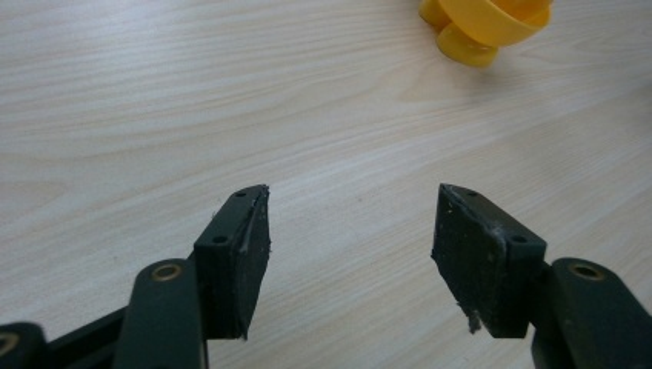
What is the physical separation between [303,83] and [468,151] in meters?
0.122

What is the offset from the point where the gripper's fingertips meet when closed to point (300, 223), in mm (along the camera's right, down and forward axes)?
(-23, 12, 57)

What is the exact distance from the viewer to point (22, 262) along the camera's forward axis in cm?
13.1

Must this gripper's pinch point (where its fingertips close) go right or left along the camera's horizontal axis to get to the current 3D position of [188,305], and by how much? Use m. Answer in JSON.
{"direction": "left", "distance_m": 0.034}

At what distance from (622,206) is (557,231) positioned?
8.1cm

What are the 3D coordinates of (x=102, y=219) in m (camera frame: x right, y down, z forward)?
(-0.099, 0.015, 0.146)

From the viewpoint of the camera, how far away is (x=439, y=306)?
0.172m

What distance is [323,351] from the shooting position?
0.146 m

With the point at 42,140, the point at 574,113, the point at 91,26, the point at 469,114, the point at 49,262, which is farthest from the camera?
the point at 574,113

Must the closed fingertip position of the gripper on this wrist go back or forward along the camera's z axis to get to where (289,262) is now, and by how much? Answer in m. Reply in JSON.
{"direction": "forward", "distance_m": 0.047}

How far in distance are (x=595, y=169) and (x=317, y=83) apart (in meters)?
0.234

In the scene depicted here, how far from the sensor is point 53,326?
4.90 inches

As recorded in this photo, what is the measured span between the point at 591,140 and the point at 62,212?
373mm

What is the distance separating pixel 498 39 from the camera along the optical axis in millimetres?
239

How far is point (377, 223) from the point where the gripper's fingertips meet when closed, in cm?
7.4

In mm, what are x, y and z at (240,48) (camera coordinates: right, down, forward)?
(-55, -88, 214)

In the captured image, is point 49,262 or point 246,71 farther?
point 246,71

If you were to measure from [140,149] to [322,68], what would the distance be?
0.125 meters

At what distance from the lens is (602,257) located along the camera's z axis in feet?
0.731

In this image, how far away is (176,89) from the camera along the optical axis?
0.612 feet

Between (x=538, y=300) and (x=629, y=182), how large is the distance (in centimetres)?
28.9

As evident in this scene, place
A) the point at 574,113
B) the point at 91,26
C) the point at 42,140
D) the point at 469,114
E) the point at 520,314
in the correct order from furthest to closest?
the point at 574,113
the point at 469,114
the point at 91,26
the point at 42,140
the point at 520,314

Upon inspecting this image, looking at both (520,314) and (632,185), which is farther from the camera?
(632,185)

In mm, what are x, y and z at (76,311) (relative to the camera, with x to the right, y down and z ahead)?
(-97, 49, 128)

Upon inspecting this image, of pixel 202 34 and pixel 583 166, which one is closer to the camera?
pixel 202 34

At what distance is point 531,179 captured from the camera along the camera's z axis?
238 mm

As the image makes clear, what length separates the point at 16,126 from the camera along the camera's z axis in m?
0.153
